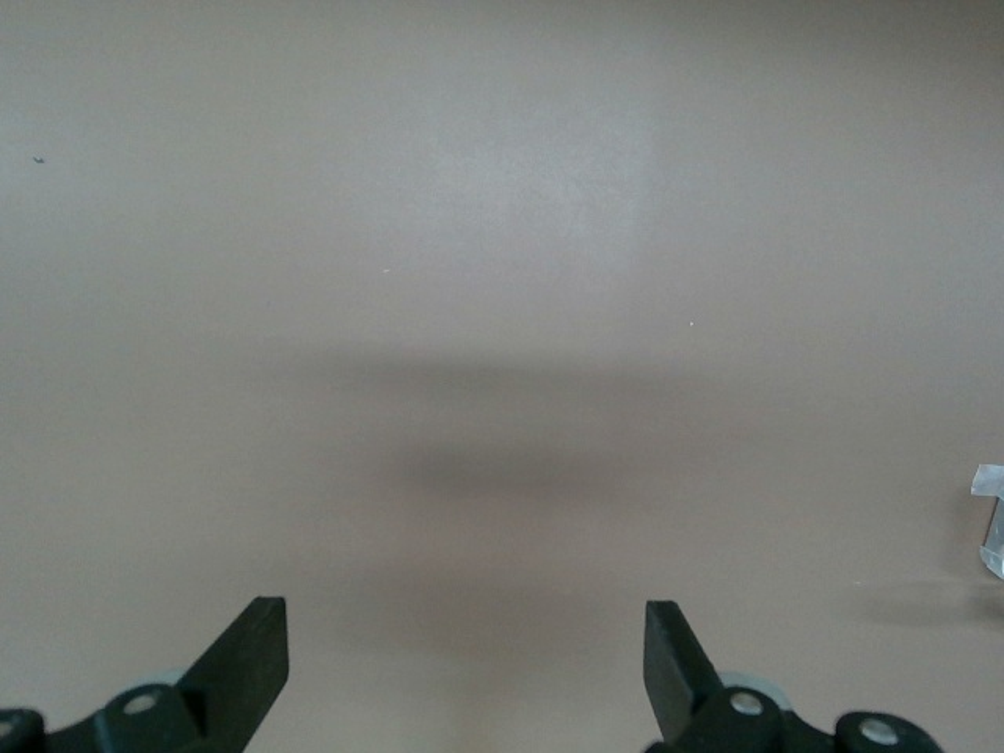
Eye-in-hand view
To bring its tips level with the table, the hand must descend 0.395 metres.
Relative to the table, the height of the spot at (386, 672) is 0.000 metres.
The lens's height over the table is 0.543 metres.
